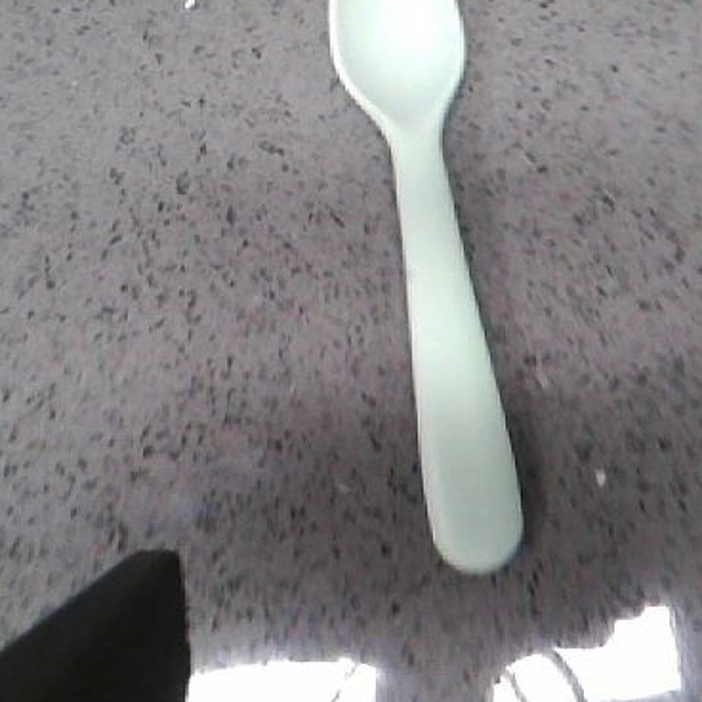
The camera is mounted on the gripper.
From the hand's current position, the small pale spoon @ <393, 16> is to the left.
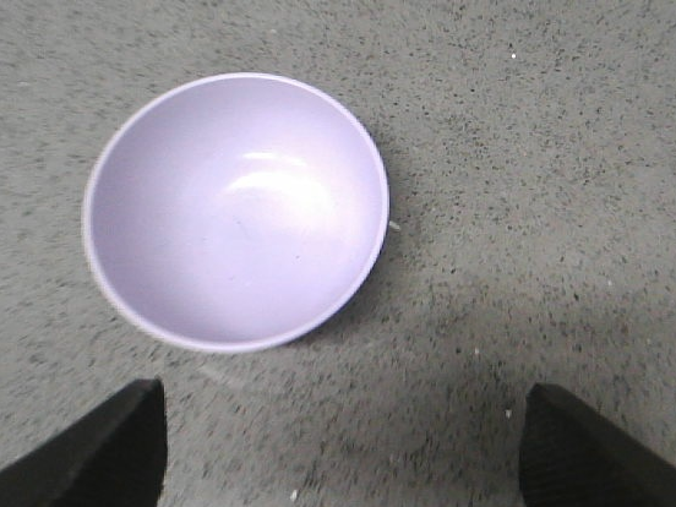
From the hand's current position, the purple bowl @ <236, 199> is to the left.
